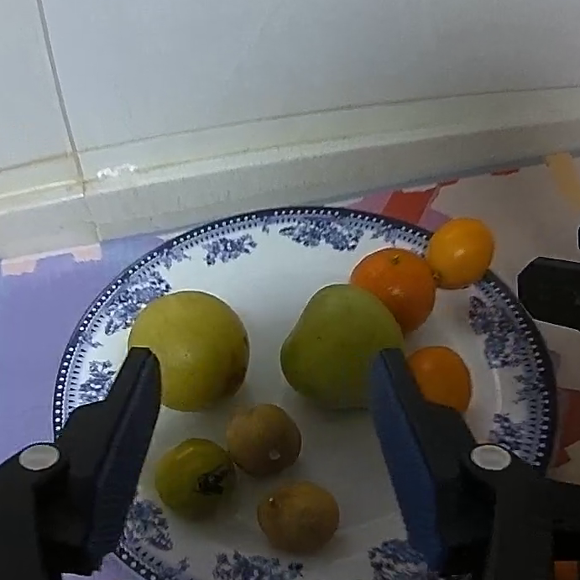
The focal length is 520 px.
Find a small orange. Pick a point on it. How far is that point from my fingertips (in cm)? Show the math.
Where the fingertips would meet: at (263, 363), depth ~ 13.1 cm
Small orange: at (394, 274), depth ~ 22.4 cm
Forward = object depth - fingertip depth = 22.4 - 13.1 = 9.3 cm
Right of the fingertips ~ 5.8 cm
Down from the fingertips ~ -1.5 cm
Total distance = sqrt(forward**2 + right**2 + down**2) = sqrt(9.3**2 + 5.8**2 + (-1.5)**2) = 11.1 cm
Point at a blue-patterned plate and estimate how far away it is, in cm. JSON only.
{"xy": [263, 262], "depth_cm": 27.5}
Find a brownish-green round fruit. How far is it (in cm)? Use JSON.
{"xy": [263, 436], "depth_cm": 17.3}
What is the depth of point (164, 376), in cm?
18.7
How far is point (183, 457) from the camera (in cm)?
16.5
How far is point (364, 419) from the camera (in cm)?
20.0
